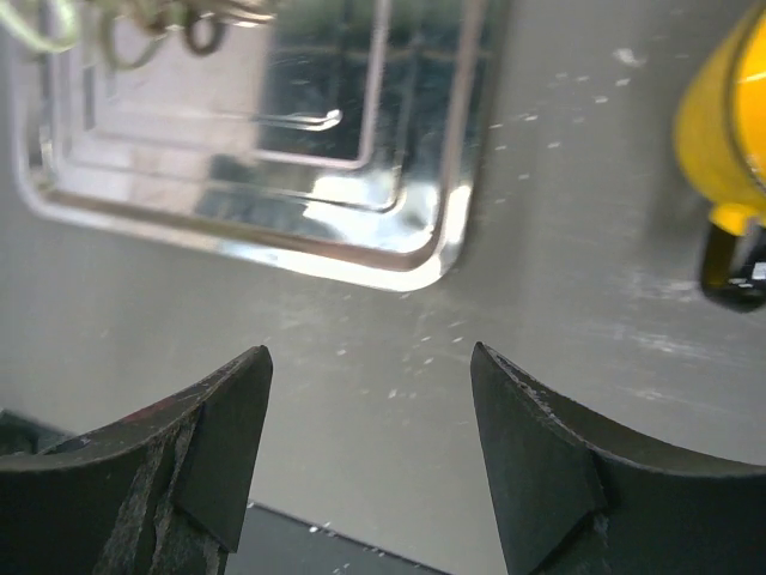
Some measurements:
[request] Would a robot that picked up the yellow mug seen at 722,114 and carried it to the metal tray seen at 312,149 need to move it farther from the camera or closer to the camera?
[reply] farther
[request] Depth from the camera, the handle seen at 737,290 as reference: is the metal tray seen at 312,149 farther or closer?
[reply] farther
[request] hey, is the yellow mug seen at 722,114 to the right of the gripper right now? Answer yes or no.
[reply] yes
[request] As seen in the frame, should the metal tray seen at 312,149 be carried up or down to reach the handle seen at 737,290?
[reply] down
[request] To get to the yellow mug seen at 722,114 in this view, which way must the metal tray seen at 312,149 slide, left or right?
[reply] right
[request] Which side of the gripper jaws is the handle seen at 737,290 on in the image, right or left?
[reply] right
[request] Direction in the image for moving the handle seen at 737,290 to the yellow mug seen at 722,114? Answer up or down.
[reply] up
